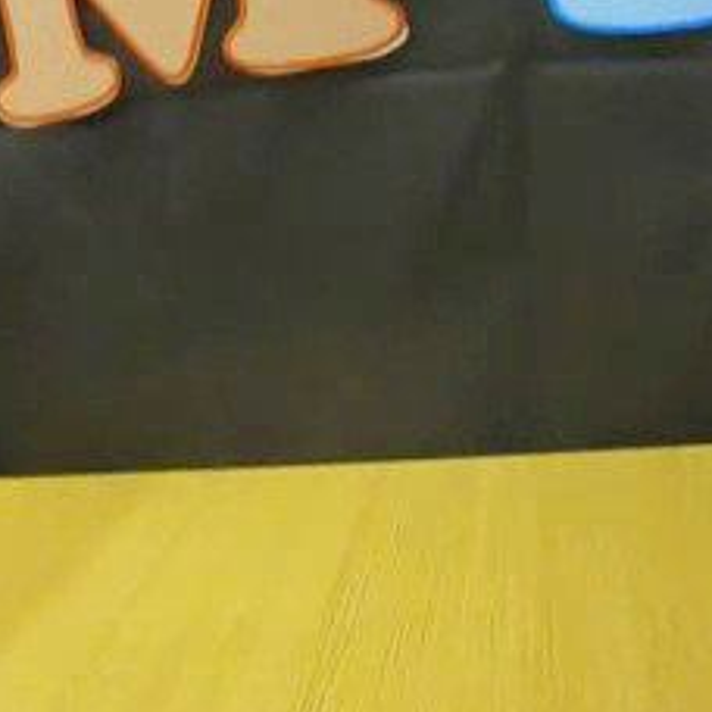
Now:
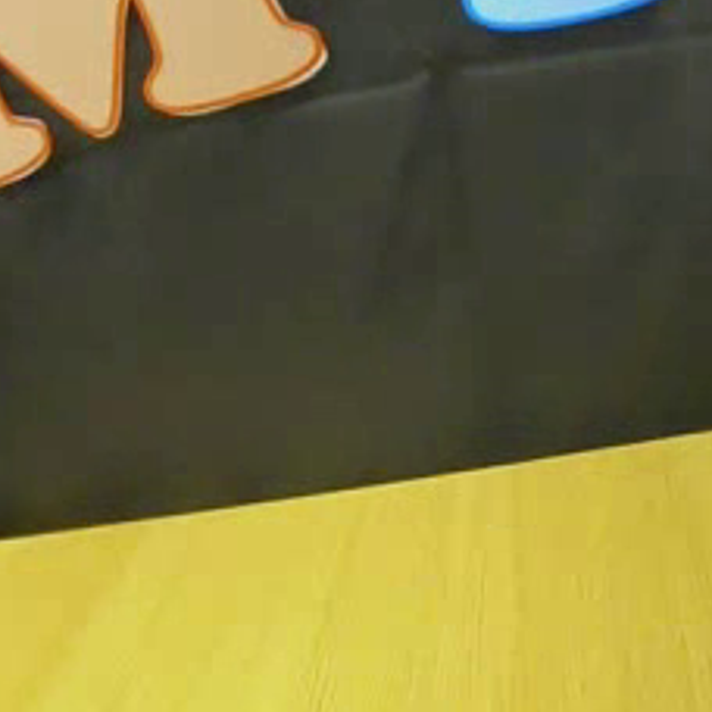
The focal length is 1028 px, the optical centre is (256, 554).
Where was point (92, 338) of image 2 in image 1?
[127, 286]
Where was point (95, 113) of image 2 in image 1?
[171, 60]
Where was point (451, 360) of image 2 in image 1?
[486, 347]
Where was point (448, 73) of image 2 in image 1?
[523, 65]
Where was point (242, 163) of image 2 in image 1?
[306, 130]
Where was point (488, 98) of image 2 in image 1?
[559, 94]
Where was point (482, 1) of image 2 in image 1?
[567, 1]
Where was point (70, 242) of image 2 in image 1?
[121, 187]
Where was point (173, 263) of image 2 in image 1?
[223, 219]
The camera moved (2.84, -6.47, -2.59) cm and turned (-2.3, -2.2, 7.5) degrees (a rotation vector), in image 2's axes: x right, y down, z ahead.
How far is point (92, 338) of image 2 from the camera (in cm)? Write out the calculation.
In image 1: (127, 286)
Lens distortion: too large to triangulate
Depth ≈ 84.1 cm
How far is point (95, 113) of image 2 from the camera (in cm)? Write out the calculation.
In image 1: (171, 60)
Lens distortion: too large to triangulate
Depth ≈ 74.0 cm
